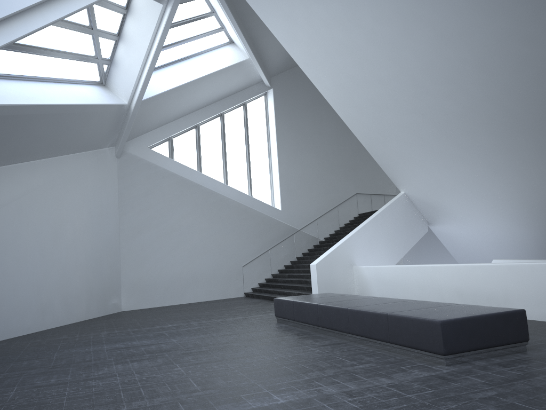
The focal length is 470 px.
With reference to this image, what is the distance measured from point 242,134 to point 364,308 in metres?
15.1

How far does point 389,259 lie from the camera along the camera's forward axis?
16813 mm

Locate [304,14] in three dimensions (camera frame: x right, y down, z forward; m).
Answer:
(0.80, -4.88, 12.10)

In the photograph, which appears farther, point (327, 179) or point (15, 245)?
point (327, 179)

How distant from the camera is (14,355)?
9.00m

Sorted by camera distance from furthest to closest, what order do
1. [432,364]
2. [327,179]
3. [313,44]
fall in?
[327,179]
[313,44]
[432,364]

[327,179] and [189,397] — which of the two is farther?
[327,179]

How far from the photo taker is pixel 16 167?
1247 centimetres

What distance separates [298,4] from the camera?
11.9 metres

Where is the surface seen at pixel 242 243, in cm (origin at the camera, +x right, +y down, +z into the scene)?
(-130, 167, 2037)

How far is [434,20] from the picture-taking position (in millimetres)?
9207

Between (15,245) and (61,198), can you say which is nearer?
(15,245)

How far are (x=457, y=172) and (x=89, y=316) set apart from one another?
39.8 feet

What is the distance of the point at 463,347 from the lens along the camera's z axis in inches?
239

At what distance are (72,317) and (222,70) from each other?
10635mm

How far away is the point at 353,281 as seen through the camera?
49.6 feet

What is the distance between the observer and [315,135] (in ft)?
78.4

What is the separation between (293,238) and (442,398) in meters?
17.4

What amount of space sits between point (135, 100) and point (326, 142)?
11.3m

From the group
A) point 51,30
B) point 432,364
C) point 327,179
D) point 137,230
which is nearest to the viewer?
point 432,364

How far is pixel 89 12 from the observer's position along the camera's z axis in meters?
12.6

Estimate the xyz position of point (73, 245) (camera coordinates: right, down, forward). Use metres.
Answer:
(-6.07, 1.24, 14.36)

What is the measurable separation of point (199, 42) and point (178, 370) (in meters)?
14.4
